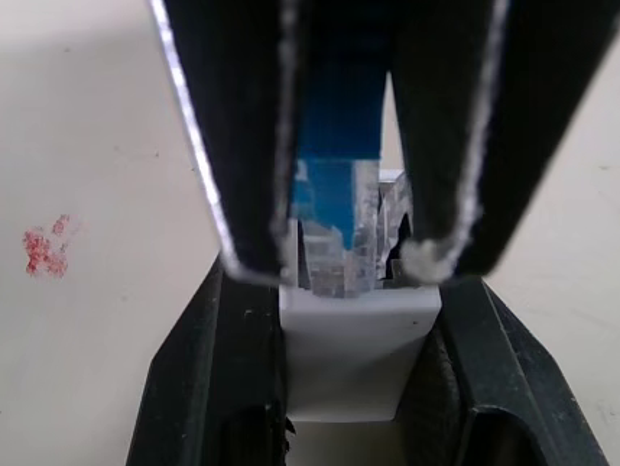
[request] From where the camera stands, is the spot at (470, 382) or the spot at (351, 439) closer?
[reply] The spot at (470, 382)
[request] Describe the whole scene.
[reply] Two dark gripper fingers reach down from the top, with a blue piece and a clear plastic plug between them. Below, a white block sits between black jaws. The surface behind is pale, with a red smudge on the left.
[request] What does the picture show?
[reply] Black gripper fingers hold a blue cable with a clear plug at a white block that sits between black jaws.
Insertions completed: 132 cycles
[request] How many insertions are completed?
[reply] 132 insertion cycles are completed.
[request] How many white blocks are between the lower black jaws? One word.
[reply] One
